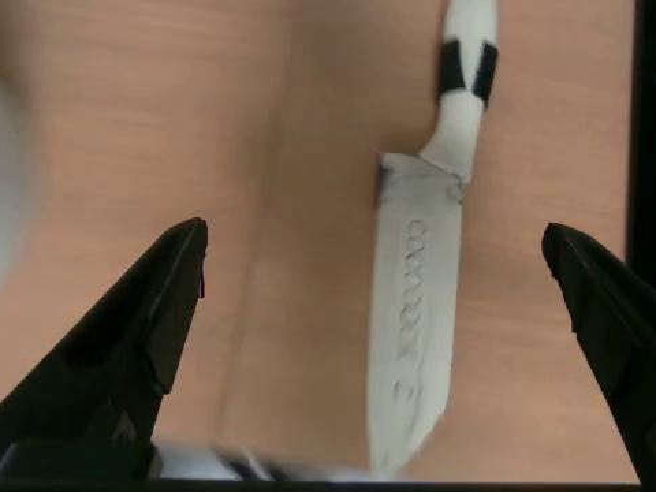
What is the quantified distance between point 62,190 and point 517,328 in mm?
277

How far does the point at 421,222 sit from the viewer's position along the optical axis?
0.253 meters

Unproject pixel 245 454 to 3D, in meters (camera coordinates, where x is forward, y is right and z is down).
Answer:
(0.243, -0.044, 0.113)

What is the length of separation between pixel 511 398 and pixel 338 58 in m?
0.232

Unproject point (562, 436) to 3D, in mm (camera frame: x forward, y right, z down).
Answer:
(242, 131, 106)

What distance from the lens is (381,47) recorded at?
0.290 m

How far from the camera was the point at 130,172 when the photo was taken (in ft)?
0.890

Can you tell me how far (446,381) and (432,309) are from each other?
0.127 feet

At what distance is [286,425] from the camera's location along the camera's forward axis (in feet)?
0.798

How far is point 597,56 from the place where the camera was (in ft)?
0.942

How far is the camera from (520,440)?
0.242 m

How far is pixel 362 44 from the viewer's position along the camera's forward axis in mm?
291

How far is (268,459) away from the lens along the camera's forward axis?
244mm

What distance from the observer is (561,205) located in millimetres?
266

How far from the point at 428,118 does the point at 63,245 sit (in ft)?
0.753

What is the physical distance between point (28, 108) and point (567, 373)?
0.357 m

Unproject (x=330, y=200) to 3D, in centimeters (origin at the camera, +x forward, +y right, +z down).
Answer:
(26.7, 0.2, -2.7)

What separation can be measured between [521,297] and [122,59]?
28.6 centimetres
